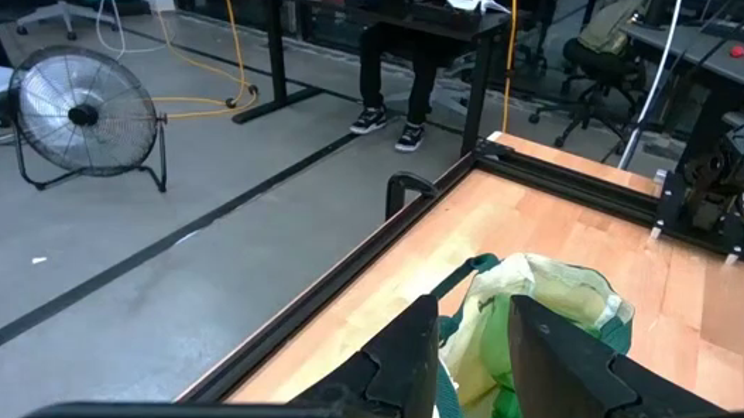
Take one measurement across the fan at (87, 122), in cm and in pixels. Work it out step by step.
Actual size ≈ 53.7 cm
Edge pixels: (87, 174), (88, 50)
Apparent size = √((88 − 87)² + (174 − 50)²) = 124 px
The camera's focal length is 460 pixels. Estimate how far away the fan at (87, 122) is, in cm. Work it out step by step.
Depth = focal length × actual size ÷ apparent size = 460 × 53.7 ÷ 124 = 199.2 cm
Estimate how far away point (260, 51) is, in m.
4.029
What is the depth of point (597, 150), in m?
2.976
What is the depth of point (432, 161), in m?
2.670
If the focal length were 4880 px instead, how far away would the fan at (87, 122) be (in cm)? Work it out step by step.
Depth = focal length × actual size ÷ apparent size = 4880 × 53.7 ÷ 124 = 2113.4 cm
